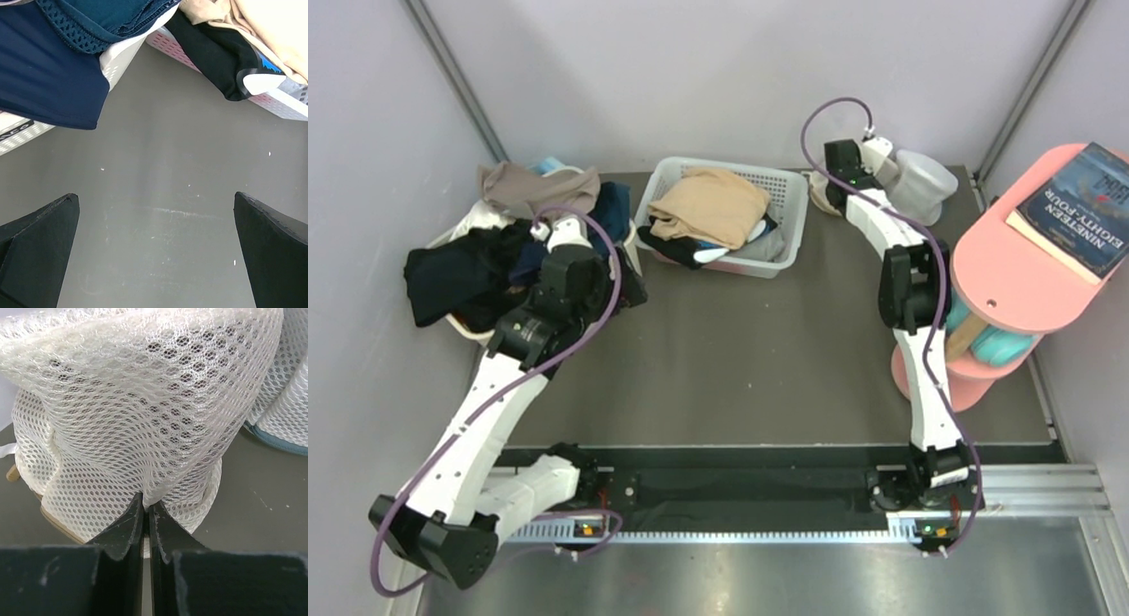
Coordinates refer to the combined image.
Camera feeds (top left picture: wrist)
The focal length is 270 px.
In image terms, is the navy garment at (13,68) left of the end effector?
yes

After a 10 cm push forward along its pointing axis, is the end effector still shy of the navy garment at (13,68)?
no

